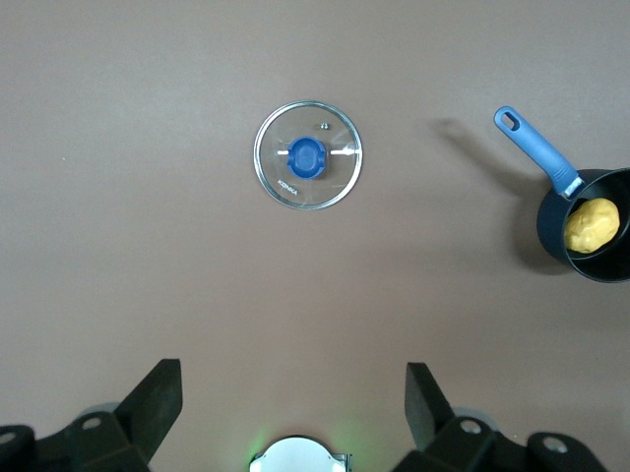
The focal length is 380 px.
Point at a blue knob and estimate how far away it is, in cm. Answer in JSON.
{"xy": [307, 152], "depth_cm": 55.9}
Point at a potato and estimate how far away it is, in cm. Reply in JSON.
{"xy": [592, 228], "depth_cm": 57.9}
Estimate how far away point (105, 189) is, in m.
0.64
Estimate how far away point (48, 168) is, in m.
0.63
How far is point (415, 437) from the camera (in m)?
0.14
